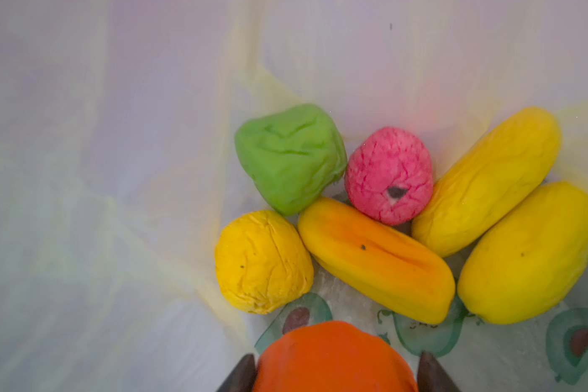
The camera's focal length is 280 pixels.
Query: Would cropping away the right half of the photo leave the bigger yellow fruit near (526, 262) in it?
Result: no
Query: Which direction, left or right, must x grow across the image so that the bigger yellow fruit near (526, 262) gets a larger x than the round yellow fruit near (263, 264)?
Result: right
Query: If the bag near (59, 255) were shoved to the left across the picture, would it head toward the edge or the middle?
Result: the edge
